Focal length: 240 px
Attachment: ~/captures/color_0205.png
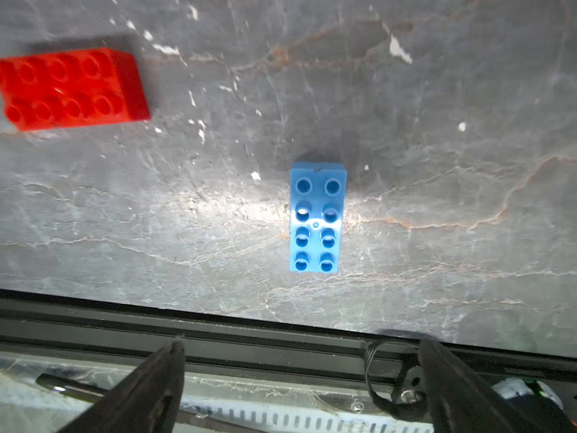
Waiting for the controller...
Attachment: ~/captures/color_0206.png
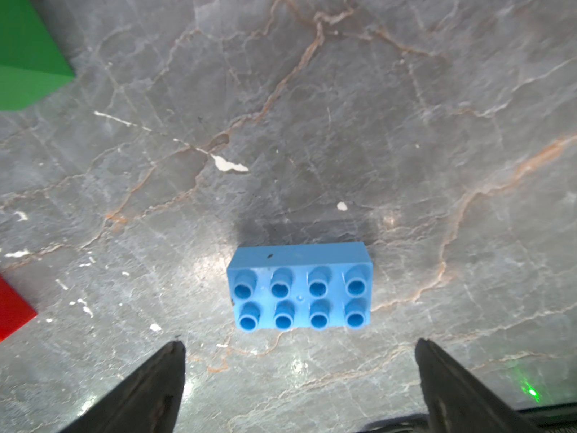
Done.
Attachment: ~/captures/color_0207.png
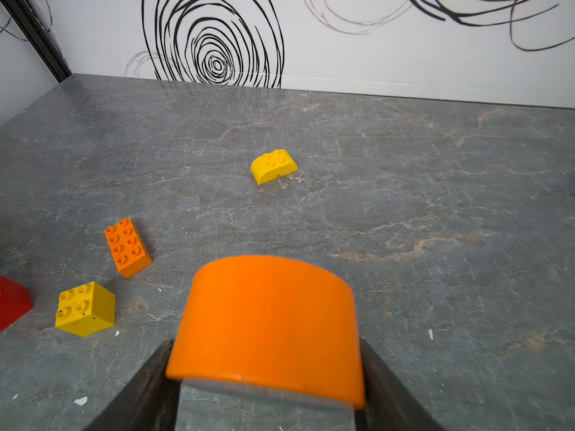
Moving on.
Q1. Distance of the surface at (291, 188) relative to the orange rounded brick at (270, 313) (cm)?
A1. I get 27.9 centimeters.

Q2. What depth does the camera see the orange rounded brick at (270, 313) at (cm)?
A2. 6.4 centimeters.

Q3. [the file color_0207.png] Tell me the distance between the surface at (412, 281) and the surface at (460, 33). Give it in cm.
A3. Roughly 39.3 centimeters in a straight line.

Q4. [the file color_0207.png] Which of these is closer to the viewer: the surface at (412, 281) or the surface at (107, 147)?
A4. The surface at (412, 281) is closer to the camera.

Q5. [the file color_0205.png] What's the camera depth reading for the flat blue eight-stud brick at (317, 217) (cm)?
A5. Around 14.2 centimeters.

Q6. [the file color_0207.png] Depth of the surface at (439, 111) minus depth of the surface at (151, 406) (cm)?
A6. The gap is 36.7 centimeters.

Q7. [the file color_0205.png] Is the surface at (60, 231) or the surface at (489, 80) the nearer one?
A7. The surface at (489, 80) is closer.

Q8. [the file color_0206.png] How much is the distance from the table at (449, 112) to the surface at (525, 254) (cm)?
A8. My estimate is 7.9 centimeters.

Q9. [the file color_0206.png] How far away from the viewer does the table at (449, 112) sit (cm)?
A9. 9.6 centimeters or so.

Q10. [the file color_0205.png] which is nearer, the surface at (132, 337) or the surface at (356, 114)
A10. It looks like the surface at (356, 114) is nearer.

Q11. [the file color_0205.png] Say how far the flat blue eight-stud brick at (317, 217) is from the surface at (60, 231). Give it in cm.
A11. That's roughly 18.5 centimeters.

